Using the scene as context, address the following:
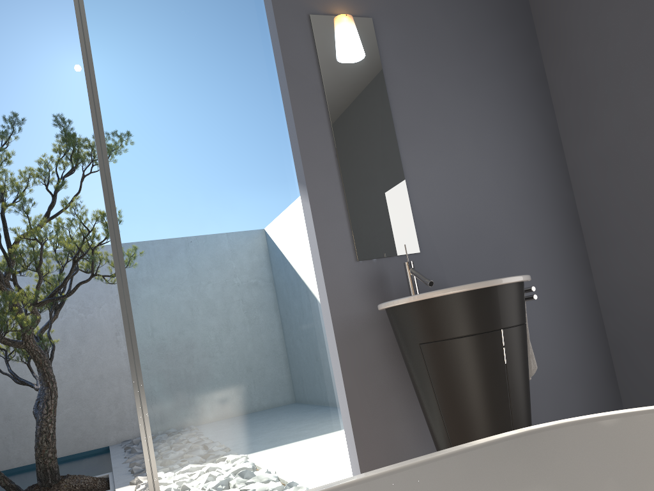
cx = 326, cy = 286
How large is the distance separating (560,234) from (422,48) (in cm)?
130

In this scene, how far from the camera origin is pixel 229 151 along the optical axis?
270 centimetres

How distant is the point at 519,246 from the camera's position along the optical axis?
3.12 m

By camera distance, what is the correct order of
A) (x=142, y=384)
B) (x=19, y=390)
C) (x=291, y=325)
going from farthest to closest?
(x=19, y=390) > (x=291, y=325) > (x=142, y=384)

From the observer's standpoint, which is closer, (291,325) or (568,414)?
(291,325)

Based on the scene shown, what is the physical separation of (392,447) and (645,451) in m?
1.72

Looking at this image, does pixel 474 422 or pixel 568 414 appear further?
pixel 568 414

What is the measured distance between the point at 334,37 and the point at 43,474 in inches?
163

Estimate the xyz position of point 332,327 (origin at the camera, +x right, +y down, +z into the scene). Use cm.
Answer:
(3, 19, 264)

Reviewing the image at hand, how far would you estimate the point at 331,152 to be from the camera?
9.09ft

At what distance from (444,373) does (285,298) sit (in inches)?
34.3

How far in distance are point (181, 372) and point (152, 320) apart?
257mm

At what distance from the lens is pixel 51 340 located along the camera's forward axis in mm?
5121

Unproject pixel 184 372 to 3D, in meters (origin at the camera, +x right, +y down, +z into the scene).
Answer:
(-0.62, 0.37, 2.47)

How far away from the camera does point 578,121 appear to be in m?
3.22

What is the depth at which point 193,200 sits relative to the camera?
2.60 metres

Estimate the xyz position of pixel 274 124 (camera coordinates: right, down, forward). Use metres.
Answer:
(-0.26, -0.81, 2.81)

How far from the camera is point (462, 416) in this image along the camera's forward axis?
218 cm

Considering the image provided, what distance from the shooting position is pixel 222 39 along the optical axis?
278 cm

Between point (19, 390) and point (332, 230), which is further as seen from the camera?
point (19, 390)

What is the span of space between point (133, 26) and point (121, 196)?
0.82 meters

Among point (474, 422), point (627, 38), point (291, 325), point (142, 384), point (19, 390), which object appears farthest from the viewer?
point (19, 390)

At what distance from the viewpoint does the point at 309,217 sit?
2.71 metres
